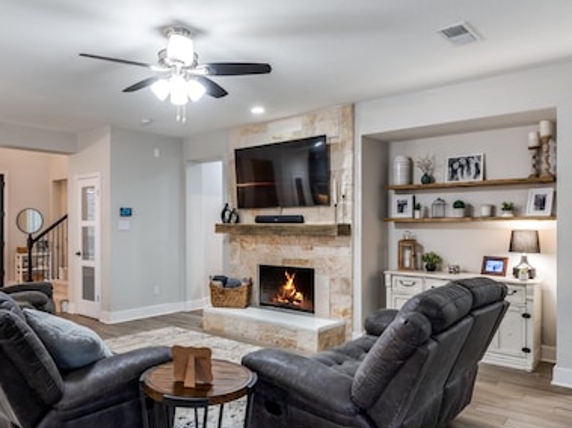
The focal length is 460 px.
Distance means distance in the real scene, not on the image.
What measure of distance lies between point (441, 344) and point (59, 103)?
15.9ft

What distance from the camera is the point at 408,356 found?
196cm

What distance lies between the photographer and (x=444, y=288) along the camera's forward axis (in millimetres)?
2364

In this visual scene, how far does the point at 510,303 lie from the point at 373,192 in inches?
74.0

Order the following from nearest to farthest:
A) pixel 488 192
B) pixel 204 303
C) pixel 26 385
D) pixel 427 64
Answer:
pixel 26 385, pixel 427 64, pixel 488 192, pixel 204 303

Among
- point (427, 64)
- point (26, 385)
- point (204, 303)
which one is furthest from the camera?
point (204, 303)

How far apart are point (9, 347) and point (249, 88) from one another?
3427mm

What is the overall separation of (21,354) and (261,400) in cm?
121

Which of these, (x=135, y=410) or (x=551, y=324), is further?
(x=551, y=324)

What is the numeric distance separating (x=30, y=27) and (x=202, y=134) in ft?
12.8

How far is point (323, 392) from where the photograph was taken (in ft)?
7.03

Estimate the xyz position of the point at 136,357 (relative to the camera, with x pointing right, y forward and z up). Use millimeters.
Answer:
(-791, 2344, -763)

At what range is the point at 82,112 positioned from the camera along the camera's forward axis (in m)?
5.59

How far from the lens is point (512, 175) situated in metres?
4.87

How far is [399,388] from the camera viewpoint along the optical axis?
6.60 feet

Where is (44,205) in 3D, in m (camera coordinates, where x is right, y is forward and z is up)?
(-5.26, 9.72, 0.17)

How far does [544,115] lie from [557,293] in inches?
64.2

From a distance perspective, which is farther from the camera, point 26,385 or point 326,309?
point 326,309

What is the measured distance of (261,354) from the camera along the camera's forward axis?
2452mm

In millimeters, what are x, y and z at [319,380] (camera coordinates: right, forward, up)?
(159, 2201, -815)

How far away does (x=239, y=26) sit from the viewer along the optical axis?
3240mm

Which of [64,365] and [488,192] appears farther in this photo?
[488,192]

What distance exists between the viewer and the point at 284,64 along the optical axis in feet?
13.1
